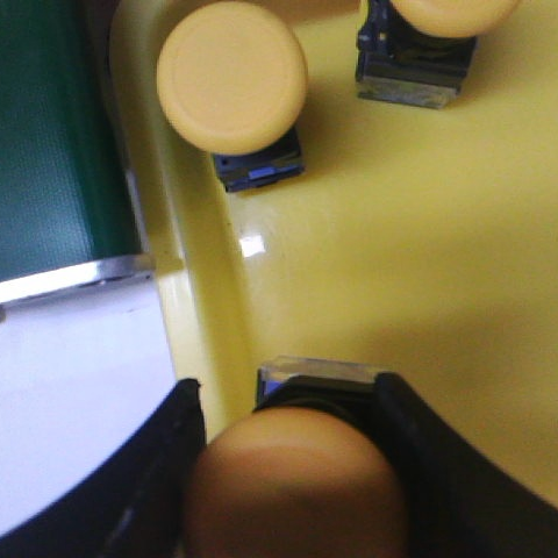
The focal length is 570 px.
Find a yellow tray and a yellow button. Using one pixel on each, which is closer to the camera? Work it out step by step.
Yellow tray: pixel (469, 247), depth ≈ 21.6 cm
Yellow button: pixel (231, 63), depth ≈ 14.3 cm
Comparison: 14.3 < 21.6
Closer to the camera: yellow button
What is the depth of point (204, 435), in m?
0.11
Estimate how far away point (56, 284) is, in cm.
14.8
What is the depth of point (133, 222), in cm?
15.9
